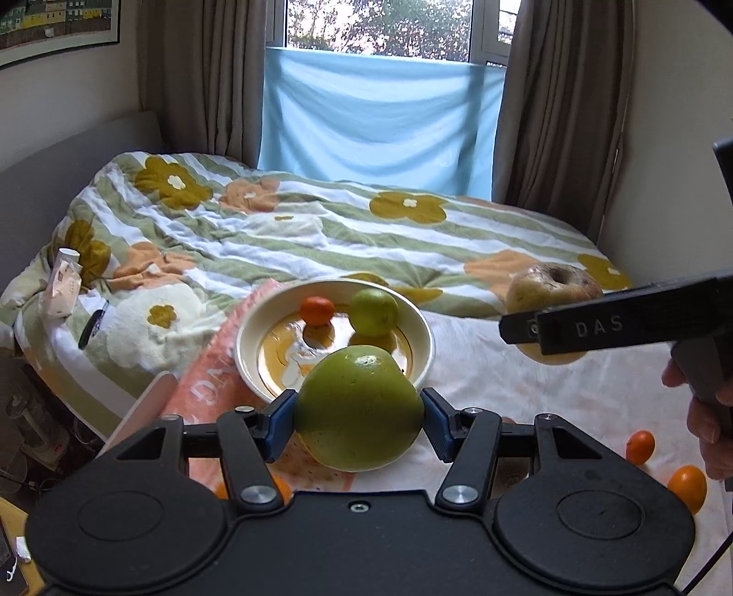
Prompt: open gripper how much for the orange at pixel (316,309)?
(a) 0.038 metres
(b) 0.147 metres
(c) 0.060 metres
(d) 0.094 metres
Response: a

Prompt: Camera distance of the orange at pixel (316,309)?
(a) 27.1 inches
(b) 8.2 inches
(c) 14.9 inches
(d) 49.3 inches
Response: c

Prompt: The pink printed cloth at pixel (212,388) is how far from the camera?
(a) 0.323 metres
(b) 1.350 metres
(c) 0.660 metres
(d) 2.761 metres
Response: a

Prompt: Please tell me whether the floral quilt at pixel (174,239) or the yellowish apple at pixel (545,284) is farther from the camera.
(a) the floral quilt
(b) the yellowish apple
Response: a

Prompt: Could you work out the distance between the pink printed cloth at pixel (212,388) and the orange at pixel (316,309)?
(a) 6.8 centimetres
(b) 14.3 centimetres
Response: b

